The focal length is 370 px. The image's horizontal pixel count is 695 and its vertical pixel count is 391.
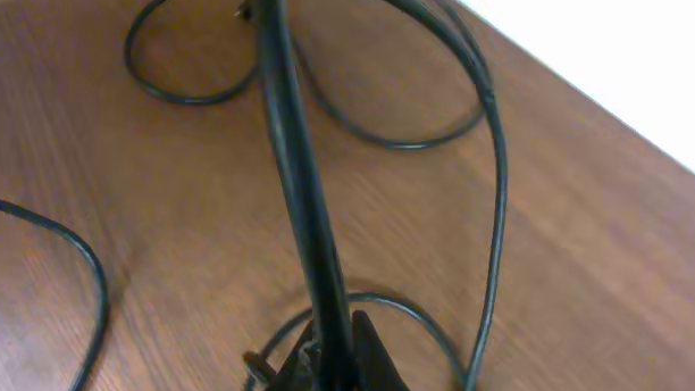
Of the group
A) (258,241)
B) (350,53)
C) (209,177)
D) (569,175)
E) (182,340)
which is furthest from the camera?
(350,53)

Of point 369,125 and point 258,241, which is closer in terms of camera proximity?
point 258,241

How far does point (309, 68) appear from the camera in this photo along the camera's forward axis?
344 millimetres

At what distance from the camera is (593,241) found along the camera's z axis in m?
0.285

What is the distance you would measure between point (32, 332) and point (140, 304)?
64 mm

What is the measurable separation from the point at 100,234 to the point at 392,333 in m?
0.216

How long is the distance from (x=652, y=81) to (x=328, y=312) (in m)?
0.361

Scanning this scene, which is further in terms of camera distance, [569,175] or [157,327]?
[569,175]

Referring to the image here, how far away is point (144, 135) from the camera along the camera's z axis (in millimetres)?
300

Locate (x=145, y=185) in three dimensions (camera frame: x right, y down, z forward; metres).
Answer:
(-0.154, -0.007, 0.281)

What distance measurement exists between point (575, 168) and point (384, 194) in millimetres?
170

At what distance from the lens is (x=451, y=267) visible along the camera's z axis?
0.268 metres

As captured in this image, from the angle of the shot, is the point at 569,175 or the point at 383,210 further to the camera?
the point at 569,175

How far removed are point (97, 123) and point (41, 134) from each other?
4.1 cm

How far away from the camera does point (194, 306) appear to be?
244mm

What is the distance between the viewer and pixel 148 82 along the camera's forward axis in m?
0.324

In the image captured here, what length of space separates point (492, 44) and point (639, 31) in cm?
12.4

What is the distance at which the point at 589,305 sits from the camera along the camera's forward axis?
26.2cm

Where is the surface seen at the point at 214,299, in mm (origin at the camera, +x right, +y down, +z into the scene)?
(-90, 70, 247)

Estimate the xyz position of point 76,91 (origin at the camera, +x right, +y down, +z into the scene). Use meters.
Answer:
(-0.232, -0.089, 0.315)

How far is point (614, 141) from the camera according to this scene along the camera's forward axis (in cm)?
33.1

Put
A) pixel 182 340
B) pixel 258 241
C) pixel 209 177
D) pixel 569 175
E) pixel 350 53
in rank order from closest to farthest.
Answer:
pixel 182 340
pixel 258 241
pixel 209 177
pixel 569 175
pixel 350 53

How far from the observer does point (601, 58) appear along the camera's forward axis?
31.7 cm
